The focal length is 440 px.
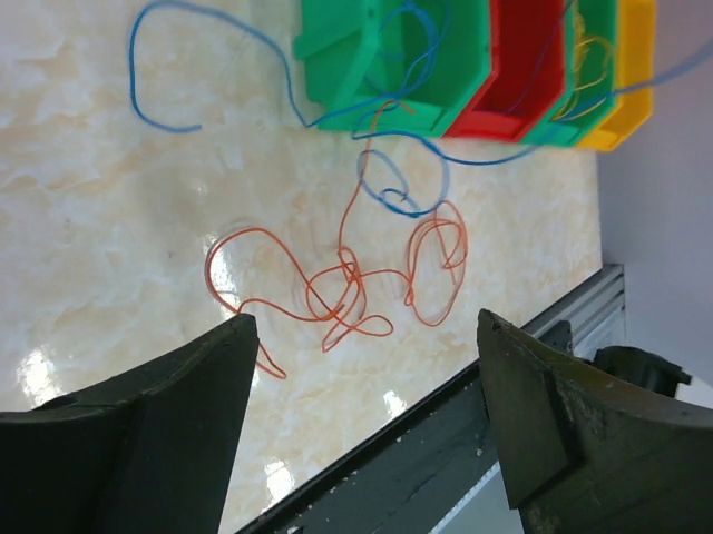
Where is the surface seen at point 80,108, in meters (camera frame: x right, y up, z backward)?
(-0.146, 0.083, -0.223)

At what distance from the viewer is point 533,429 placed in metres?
0.10

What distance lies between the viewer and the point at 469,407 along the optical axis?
1.515 ft

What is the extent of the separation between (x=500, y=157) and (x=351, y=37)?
0.889 feet

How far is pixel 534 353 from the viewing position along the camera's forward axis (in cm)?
10.3

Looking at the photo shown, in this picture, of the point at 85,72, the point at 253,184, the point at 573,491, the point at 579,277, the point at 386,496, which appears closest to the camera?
the point at 573,491

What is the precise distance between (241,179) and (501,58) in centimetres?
30.1

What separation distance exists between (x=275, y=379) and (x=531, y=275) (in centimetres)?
36.0

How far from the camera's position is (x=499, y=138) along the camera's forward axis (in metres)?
0.41

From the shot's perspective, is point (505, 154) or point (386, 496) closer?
point (386, 496)

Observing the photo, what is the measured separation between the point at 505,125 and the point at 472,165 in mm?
52

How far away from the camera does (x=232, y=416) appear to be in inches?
4.79

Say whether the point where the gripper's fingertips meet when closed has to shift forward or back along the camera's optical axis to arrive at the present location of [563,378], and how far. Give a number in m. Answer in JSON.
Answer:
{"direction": "back", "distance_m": 0.062}

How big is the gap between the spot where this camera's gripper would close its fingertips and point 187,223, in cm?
16.2

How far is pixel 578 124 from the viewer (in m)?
0.49

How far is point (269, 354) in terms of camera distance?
30.5 cm

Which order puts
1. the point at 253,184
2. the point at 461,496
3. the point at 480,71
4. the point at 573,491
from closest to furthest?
the point at 573,491
the point at 253,184
the point at 480,71
the point at 461,496

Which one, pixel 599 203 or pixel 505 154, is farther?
pixel 599 203

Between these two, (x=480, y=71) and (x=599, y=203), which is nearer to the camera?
(x=480, y=71)

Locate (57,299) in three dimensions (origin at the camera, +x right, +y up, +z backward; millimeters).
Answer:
(-157, -17, -222)

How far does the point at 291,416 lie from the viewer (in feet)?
1.05

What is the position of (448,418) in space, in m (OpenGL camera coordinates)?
(0.087, -0.153, -0.440)

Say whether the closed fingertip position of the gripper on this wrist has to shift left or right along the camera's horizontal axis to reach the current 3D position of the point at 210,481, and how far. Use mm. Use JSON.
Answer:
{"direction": "left", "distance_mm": 38}

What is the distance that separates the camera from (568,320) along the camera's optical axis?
1.964 feet

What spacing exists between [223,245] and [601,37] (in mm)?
457

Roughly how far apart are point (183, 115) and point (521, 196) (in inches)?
15.18

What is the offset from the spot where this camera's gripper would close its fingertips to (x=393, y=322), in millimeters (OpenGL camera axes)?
(27, -29, -235)
